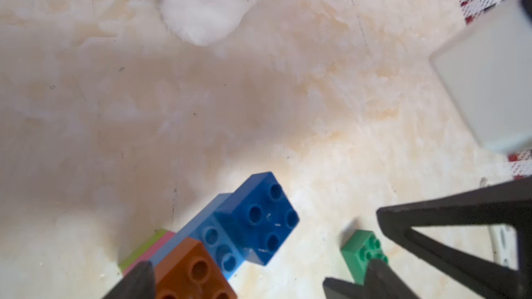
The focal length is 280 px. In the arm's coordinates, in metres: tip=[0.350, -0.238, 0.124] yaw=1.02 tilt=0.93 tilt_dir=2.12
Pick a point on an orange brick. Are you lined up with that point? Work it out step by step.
Orange brick: at (195, 296)
Going straight down, the gripper lands at: (219, 262)
Gap right in the picture ≈ -0.010 m
Gap up in the picture ≈ -0.011 m
Picture right, in the arm's axes = (cos(yaw), sin(yaw)) = (cos(1.02), sin(1.02)) = (0.523, 0.852)
Picture up, in the arm's axes = (-sin(yaw), cos(yaw)) = (-0.852, 0.523)
Move = gap right * picture right + gap up * picture up = -0.010 * (0.523, 0.852) + (-0.011) * (-0.852, 0.523) = (0.004, -0.014) m
New position = tip + move = (0.350, -0.238) + (0.004, -0.014) = (0.354, -0.252) m
Distance to move = sqrt(0.004^2 + (-0.014)^2) = 0.015 m
Lined up (within 0.02 m)? 0.015 < 0.02, so yes
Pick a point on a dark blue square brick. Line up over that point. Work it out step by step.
Dark blue square brick: at (258, 217)
Going straight down, the gripper lands at: (219, 262)
Gap right in the picture ≈ 0.017 m
Gap up in the picture ≈ 0.018 m
Picture right, in the arm's axes = (cos(yaw), sin(yaw)) = (cos(1.02), sin(1.02)) = (0.523, 0.852)
Picture up, in the arm's axes = (-sin(yaw), cos(yaw)) = (-0.852, 0.523)
Move = gap right * picture right + gap up * picture up = 0.017 * (0.523, 0.852) + 0.018 * (-0.852, 0.523) = (-0.006, 0.024) m
New position = tip + move = (0.350, -0.238) + (-0.006, 0.024) = (0.344, -0.214) m
Distance to move = sqrt((-0.006)^2 + 0.024^2) = 0.025 m
Already lined up (within 0.02 m)? 0.025 >= 0.02, so no
